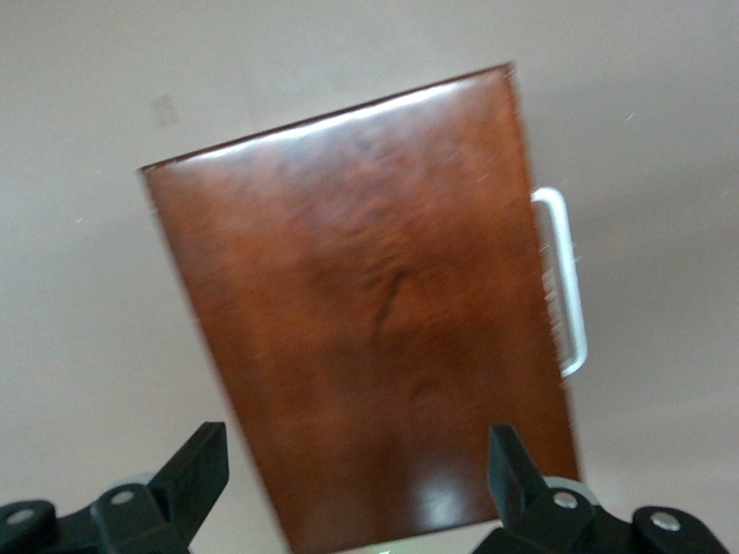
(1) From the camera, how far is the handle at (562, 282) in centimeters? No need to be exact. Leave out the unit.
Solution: 38
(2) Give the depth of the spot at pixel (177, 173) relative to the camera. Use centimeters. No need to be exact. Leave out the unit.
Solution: 30
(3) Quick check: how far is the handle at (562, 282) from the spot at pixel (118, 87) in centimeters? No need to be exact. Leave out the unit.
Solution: 50
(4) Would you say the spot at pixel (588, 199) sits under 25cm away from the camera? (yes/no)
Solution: No
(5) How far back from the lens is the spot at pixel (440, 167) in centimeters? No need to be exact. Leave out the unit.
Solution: 30
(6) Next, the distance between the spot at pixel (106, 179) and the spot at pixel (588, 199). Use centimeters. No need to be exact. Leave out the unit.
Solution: 55
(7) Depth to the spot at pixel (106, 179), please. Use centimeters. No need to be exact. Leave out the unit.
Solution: 51
